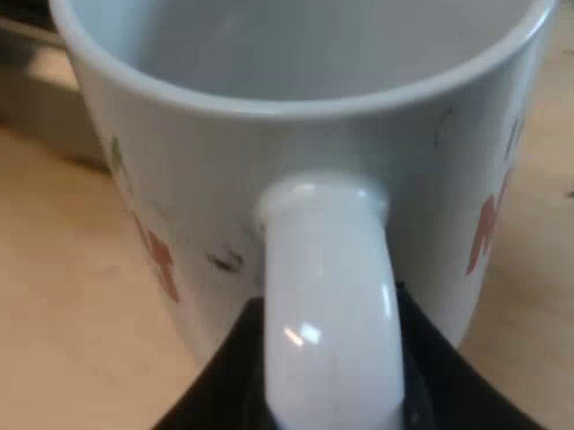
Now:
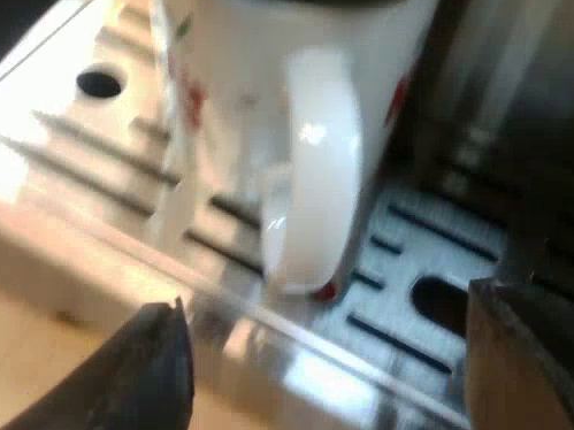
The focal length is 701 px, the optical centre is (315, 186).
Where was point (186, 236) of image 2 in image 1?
out of view
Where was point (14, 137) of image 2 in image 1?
out of view
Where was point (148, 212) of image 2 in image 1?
out of view
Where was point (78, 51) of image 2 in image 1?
out of view
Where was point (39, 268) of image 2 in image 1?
out of view
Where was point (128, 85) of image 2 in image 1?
out of view
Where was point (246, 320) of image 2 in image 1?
out of view
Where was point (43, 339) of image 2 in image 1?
out of view
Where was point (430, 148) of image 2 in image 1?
out of view
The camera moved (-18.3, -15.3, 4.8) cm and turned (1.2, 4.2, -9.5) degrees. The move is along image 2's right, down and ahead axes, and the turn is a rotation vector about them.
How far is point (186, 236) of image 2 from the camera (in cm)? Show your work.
In image 1: out of view, so can't triangulate
Depth by eye ≈ 24.4 cm
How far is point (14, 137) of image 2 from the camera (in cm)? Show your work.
In image 1: out of view, so can't triangulate
Depth by eye ≈ 25.6 cm
